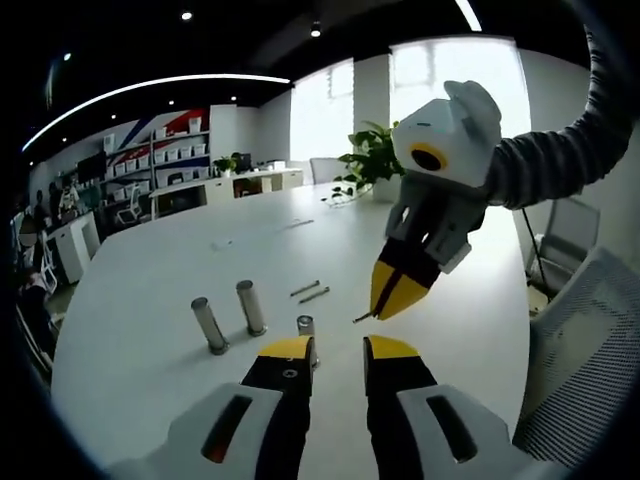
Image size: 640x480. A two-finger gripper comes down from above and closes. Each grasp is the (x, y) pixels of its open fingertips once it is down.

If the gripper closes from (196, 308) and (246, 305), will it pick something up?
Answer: No

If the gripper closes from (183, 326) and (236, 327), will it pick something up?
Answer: Yes

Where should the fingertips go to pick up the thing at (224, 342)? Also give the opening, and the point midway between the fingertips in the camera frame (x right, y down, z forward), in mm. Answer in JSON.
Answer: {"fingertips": [[192, 332], [226, 318]], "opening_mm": 42, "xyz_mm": [-128, 83, 177]}

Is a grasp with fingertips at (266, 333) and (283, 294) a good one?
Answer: No

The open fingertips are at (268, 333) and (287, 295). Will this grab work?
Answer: No

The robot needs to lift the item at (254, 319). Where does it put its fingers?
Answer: [[233, 312], [269, 303]]

